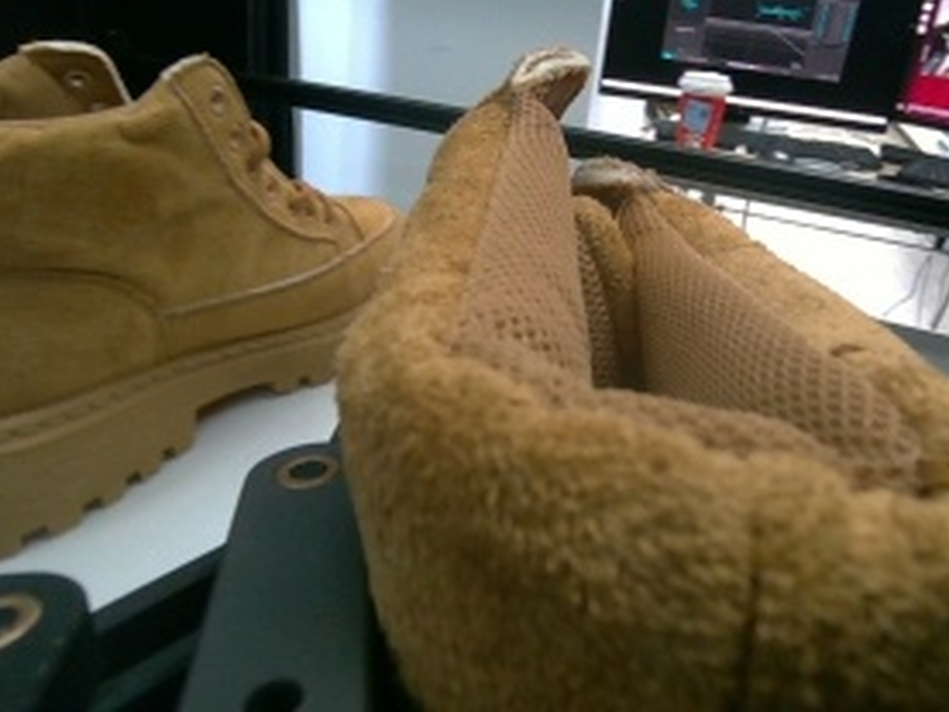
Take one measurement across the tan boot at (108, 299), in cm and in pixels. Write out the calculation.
Physical size ~ 16.1 cm
Endpoints: (108, 60), (108, 500)
Size in the image = 500 - 60 = 440 px
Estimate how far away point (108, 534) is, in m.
0.251
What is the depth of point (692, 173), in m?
1.015
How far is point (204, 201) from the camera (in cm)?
25.6
